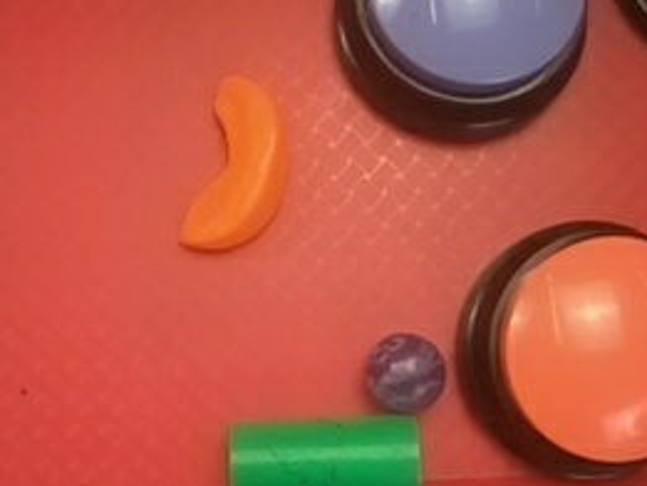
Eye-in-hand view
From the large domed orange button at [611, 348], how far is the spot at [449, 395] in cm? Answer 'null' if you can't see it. 5.7 centimeters
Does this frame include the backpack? nope
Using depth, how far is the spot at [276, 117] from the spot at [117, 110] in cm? 5.7 centimeters
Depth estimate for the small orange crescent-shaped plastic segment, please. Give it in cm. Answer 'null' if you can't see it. 28.5 centimeters
